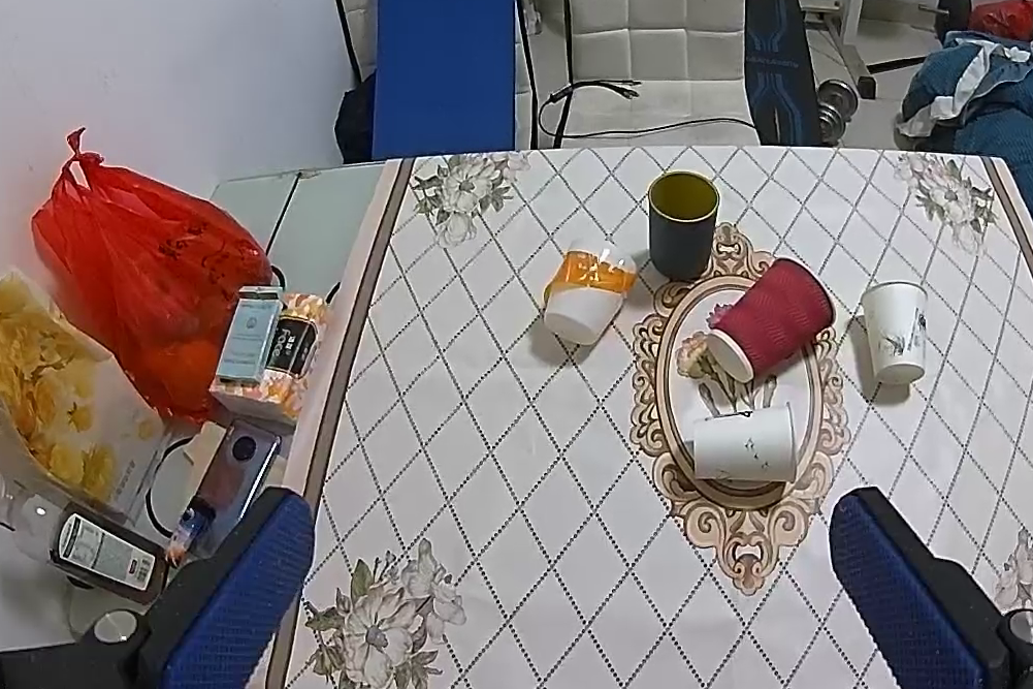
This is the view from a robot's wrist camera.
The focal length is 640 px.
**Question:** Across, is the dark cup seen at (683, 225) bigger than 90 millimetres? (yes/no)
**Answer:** No.

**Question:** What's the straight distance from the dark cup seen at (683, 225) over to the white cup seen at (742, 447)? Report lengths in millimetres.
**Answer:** It comes to 222 millimetres.

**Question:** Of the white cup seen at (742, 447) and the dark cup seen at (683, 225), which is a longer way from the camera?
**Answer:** The dark cup is further away.

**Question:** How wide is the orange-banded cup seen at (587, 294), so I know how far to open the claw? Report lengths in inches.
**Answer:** Best guess: 2.9 inches.

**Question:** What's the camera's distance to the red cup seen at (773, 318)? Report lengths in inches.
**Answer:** The depth is 22.8 inches.

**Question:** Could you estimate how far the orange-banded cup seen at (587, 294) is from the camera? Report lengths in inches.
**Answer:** Estimated at 24.3 inches.

